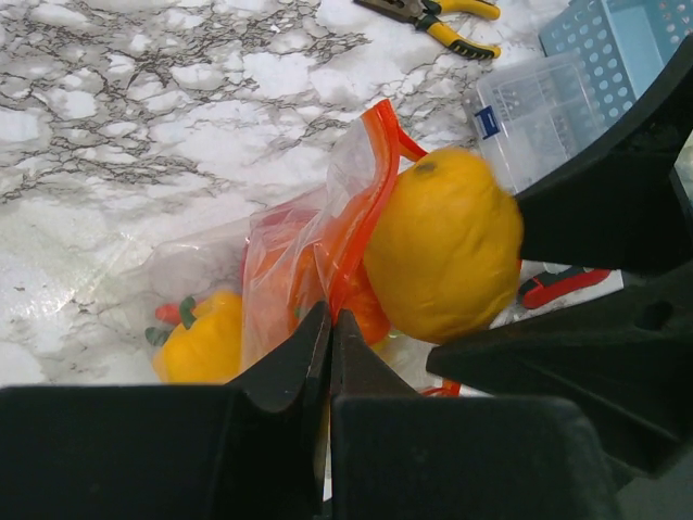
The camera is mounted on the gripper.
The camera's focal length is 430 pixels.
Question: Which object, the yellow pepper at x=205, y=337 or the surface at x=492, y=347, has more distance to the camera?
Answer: yellow pepper at x=205, y=337

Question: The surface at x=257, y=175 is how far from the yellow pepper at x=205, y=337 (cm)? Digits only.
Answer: 14.9

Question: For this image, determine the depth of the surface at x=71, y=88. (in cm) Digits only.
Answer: 31.5

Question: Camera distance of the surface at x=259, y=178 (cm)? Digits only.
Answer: 35.7

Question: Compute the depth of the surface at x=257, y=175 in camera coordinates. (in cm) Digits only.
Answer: 35.7

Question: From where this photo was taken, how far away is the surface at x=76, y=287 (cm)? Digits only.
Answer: 30.4

